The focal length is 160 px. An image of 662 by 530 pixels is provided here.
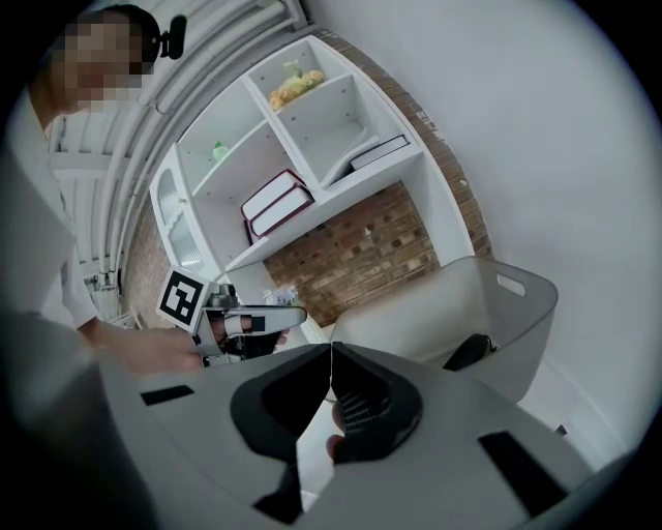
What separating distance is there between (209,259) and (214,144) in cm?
58.9

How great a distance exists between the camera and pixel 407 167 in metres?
0.390

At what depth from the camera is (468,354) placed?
10.01 inches

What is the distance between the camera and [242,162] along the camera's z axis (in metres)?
0.450

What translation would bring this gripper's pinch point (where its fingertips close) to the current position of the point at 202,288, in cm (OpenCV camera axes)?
(-14.0, -3.0, 4.1)

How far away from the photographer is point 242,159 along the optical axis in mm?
441

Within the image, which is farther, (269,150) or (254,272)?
(254,272)

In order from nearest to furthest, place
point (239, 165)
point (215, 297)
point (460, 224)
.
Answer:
point (215, 297), point (460, 224), point (239, 165)

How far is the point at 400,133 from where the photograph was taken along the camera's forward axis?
0.309 meters

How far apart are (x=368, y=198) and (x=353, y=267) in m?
0.312

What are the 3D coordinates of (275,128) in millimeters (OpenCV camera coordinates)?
(-158, -394, 344)

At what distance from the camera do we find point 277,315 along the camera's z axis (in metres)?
0.187

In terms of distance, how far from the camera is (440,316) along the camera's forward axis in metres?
0.346

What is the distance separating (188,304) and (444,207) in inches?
21.99

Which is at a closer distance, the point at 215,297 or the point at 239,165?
the point at 215,297

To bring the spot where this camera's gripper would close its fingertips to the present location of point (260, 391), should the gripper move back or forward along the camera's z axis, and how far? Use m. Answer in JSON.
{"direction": "back", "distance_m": 0.059}

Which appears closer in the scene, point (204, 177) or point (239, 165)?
point (239, 165)

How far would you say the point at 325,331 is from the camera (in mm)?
705

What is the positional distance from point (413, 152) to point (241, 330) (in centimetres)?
49.5

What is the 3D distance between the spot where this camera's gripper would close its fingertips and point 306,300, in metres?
0.703

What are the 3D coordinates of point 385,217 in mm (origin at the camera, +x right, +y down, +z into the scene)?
(229, -213, 631)

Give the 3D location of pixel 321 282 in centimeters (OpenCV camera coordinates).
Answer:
(-5.1, 6.9, 75.1)

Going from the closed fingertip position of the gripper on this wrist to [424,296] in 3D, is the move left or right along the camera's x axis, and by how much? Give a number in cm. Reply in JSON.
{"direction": "right", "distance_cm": 23.3}

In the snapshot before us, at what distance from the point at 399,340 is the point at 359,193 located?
0.444 meters

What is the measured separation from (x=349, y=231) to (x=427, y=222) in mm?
320

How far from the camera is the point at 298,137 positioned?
47.3cm

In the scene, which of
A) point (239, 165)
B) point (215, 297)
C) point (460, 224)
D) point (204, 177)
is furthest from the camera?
point (204, 177)
